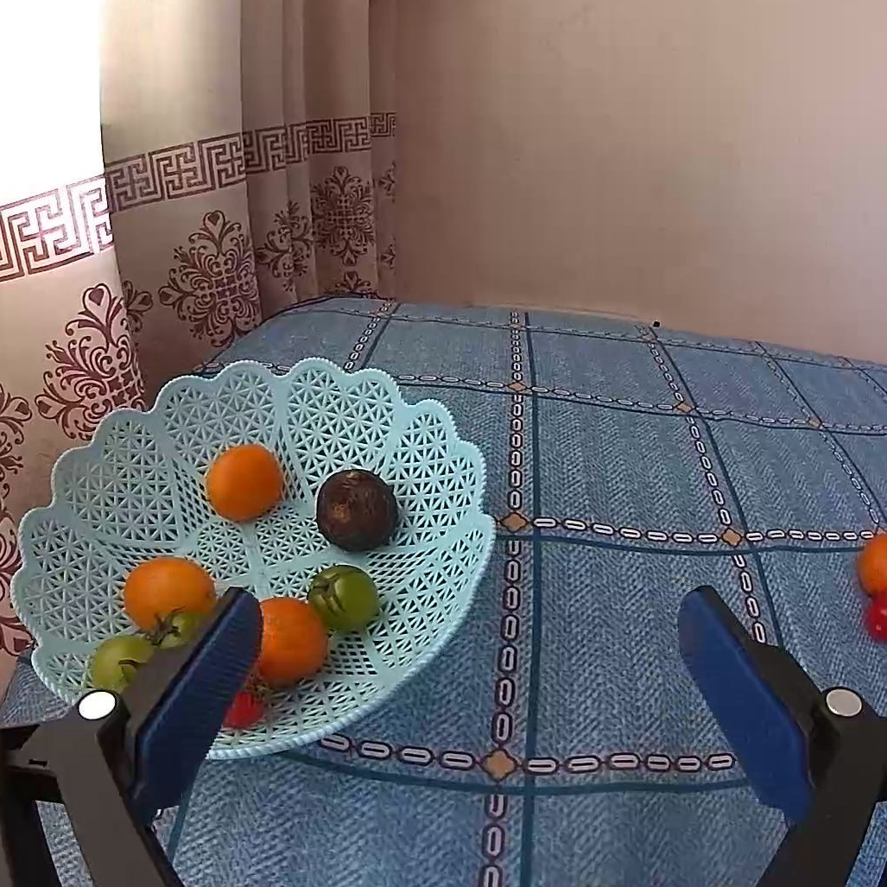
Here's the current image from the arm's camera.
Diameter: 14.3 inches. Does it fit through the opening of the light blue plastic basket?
No.
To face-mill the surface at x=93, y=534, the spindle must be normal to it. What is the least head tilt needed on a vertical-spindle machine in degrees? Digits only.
49
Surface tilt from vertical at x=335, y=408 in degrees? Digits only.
33
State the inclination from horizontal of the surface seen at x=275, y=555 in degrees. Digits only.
1
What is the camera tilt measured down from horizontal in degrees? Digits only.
38
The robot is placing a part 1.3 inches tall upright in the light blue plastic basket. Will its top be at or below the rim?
Yes.
